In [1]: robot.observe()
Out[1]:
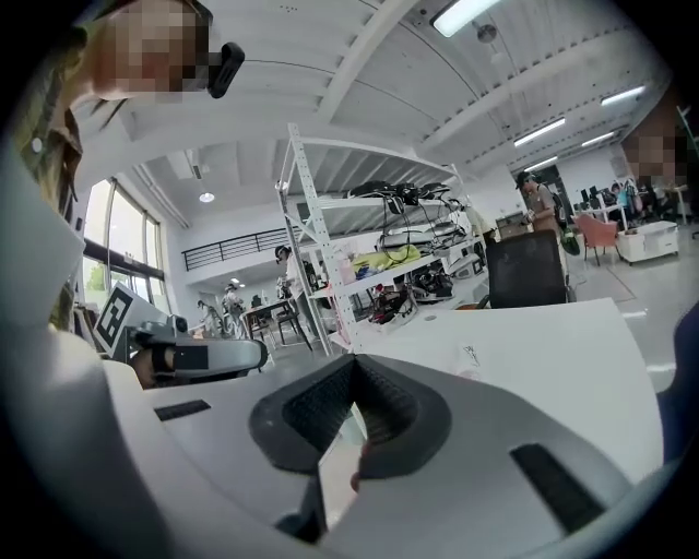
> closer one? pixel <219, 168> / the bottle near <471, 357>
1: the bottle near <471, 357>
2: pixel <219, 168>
1
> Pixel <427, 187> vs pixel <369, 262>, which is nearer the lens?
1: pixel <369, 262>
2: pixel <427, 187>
1
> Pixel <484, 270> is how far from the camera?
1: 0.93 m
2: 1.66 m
2
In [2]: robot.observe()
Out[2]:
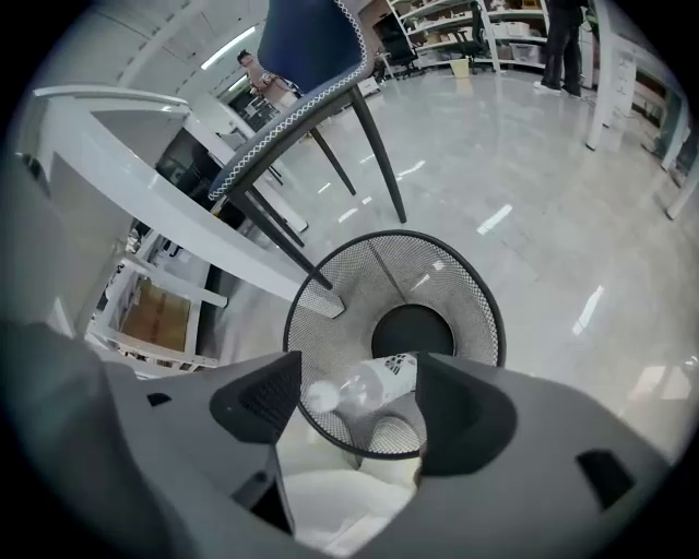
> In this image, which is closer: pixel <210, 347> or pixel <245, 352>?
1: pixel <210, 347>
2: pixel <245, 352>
2
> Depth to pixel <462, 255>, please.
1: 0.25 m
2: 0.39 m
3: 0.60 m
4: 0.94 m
2
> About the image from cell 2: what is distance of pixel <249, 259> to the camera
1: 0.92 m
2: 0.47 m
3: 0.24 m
3
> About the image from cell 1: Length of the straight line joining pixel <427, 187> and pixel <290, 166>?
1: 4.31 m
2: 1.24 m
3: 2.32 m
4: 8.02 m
2
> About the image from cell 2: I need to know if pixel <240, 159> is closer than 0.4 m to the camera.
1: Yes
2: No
1
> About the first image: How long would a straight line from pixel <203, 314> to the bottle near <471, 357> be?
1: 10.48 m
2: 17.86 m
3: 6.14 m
3
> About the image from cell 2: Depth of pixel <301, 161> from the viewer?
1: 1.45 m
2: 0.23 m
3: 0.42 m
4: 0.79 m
1
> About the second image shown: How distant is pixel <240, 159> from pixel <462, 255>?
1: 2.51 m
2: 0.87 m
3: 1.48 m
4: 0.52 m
4
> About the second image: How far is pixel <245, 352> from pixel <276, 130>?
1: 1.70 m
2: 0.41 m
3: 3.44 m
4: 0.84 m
4
